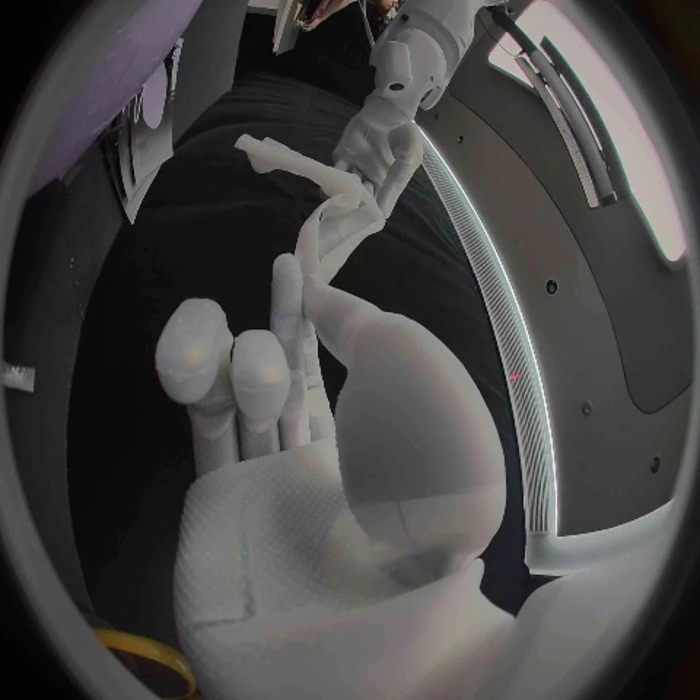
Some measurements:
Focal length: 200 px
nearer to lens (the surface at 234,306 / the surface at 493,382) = surface at 234,306
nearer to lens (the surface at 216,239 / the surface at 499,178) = surface at 216,239
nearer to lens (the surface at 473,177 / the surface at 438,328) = surface at 438,328
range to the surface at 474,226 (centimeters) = 127.2
